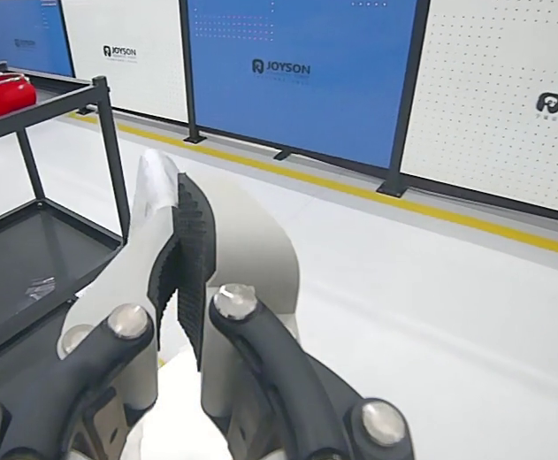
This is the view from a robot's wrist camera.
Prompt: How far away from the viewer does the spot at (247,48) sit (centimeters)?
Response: 246.7 centimeters

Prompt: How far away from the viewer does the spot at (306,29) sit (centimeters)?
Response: 227.9 centimeters

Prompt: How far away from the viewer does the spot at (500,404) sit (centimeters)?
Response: 147.8 centimeters

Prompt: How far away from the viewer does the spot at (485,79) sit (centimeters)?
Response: 205.4 centimeters

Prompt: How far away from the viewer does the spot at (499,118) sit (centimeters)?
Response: 210.3 centimeters

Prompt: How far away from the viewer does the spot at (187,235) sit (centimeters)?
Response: 10.8 centimeters

